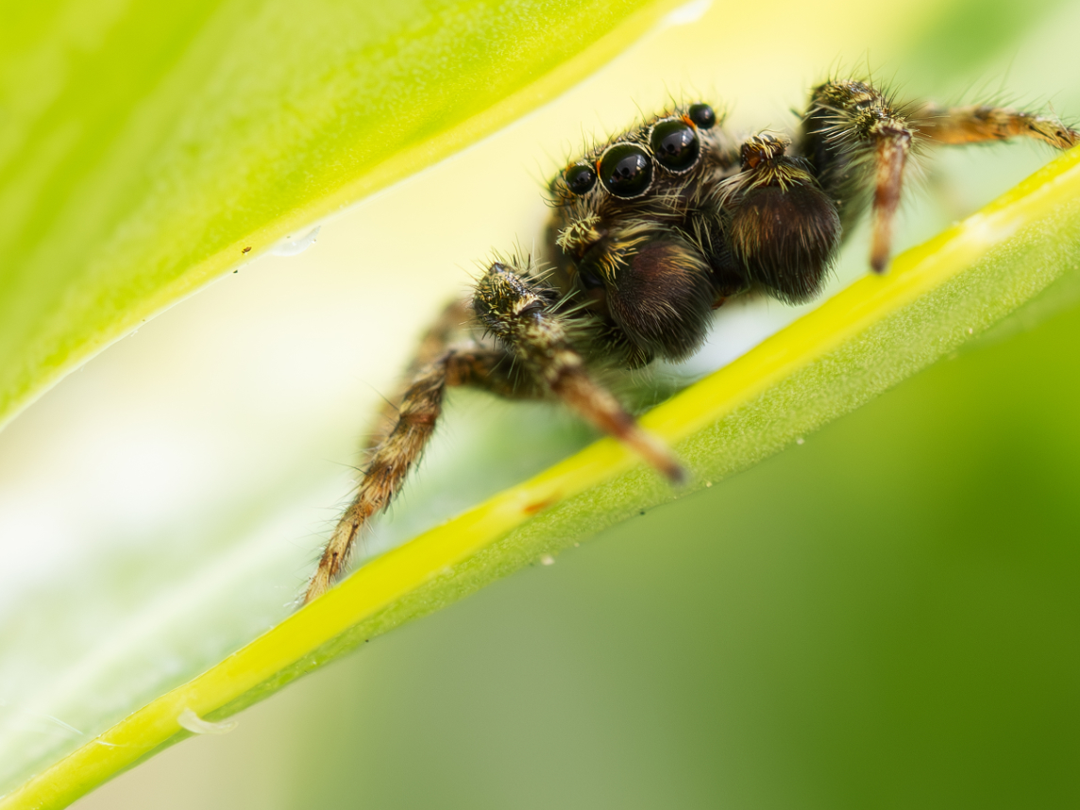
1. How far does the camera sit from the jumping spider at pixel (665,260)?
1.9 centimetres
2. Give the depth of the surface at (735,555) relative to the camera.
2.3 centimetres
3. What is the distance between the camera and the surface at (1079,503)?
2.1 centimetres
4. what is distance of the surface at (244,464) to the camera
1.6 centimetres
5. Tell me the distance from the viewpoint to the surface at (321,46).
1.2 centimetres
